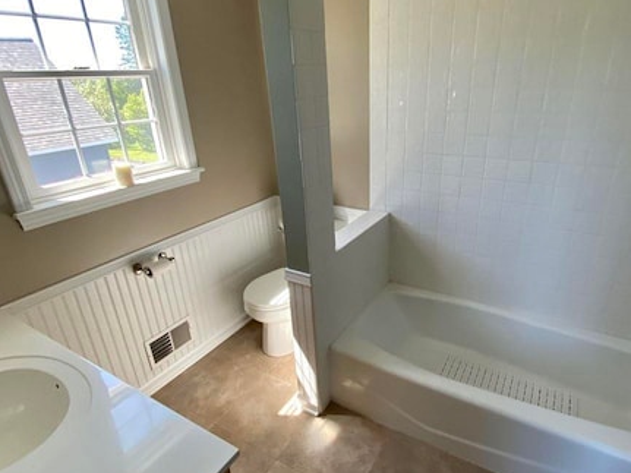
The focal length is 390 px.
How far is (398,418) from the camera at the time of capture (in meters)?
1.72

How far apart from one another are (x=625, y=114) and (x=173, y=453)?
6.13 ft

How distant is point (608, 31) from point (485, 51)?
45 cm

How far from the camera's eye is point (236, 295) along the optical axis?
2.48m

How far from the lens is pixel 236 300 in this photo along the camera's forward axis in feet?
8.17

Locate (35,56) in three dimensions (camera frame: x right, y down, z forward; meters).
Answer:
(-1.04, -0.68, 1.56)

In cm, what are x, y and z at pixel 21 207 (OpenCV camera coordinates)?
(-106, -11, 152)

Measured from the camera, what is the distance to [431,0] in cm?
169

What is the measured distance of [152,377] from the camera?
2093 mm

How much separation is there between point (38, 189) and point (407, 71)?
1649 millimetres

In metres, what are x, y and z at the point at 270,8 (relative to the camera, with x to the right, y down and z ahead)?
(-0.14, -0.75, 1.29)

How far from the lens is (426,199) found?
2.03 metres

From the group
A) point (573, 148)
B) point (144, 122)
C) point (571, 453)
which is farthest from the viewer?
point (144, 122)

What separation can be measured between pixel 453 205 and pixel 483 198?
161mm

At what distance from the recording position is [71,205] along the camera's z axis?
163 centimetres

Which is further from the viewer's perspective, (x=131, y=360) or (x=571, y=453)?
(x=131, y=360)

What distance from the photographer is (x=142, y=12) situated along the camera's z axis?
1.84 metres

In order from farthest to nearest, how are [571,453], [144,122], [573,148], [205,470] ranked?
[144,122]
[573,148]
[571,453]
[205,470]

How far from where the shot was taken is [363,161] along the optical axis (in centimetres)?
215

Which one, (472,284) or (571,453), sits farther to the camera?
(472,284)

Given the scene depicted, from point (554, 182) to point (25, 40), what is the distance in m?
2.18

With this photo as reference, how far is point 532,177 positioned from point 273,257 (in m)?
1.66

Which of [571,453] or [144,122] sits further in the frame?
[144,122]
